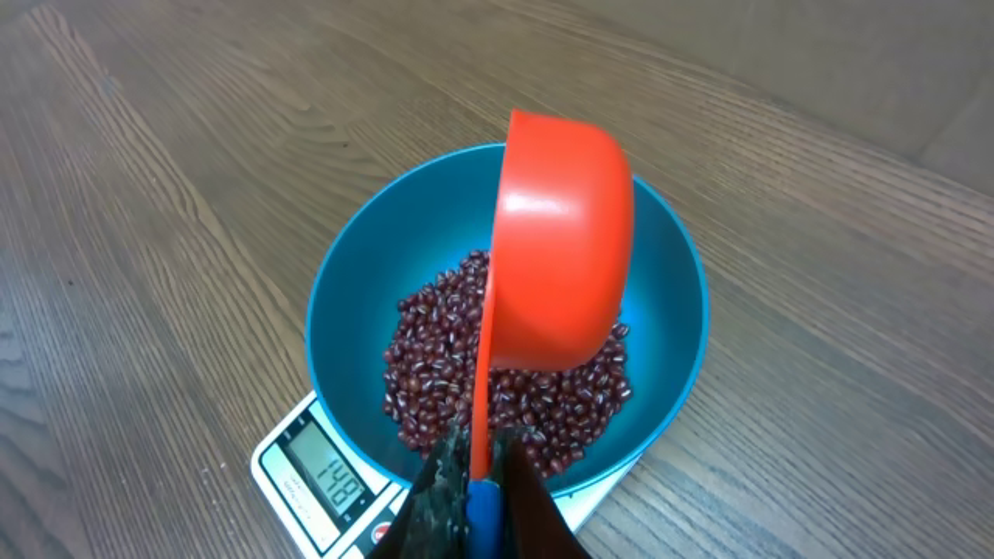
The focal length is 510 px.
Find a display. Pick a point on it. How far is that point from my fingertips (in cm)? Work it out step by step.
Where the fingertips would meet: at (491, 462), depth: about 9.5 cm
Display: at (330, 472), depth: about 26.7 cm
Ahead = object depth - fingertip depth = 26.7 - 9.5 = 17.2 cm
Right of the fingertips: about -8.6 cm
Down from the fingertips: about 6.9 cm
Total distance = sqrt(ahead^2 + right^2 + down^2) = sqrt(17.2^2 + (-8.6)^2 + 6.9^2) = 20.4 cm
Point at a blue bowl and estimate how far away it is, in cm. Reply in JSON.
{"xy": [423, 222], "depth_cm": 26.9}
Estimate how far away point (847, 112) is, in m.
0.35
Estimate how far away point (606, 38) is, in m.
0.45
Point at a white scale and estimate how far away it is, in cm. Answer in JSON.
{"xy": [336, 502], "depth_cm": 26.0}
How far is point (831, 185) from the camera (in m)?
0.34
